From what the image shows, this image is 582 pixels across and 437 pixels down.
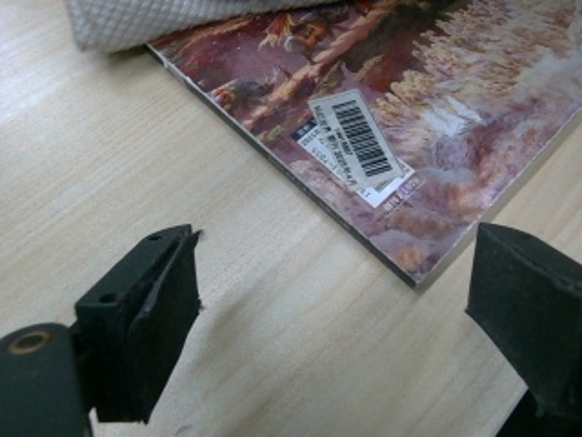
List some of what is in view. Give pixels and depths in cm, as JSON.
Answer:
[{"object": "white barcode sticker", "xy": [359, 148], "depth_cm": 13.2}]

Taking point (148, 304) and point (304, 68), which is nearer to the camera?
point (148, 304)

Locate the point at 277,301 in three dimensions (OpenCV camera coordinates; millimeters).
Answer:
(-4, 25, 117)

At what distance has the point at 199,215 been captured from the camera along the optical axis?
0.430 feet

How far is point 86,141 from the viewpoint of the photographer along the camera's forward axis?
14.7 centimetres

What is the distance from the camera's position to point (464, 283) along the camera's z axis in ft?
0.38

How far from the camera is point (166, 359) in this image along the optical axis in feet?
0.25

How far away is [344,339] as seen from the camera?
11.1cm

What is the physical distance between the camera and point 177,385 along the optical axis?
0.356 feet

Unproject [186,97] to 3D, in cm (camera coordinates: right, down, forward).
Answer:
(-4.0, -4.7, 15.4)

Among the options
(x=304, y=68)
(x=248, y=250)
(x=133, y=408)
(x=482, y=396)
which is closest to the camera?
(x=133, y=408)

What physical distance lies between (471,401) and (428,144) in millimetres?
79

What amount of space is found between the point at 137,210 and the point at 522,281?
0.373 ft

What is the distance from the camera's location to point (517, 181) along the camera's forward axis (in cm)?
12.9

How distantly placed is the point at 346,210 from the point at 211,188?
0.05m

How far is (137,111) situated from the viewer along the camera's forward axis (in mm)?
152

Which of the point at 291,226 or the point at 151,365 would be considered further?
the point at 291,226

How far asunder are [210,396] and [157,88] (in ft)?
0.38
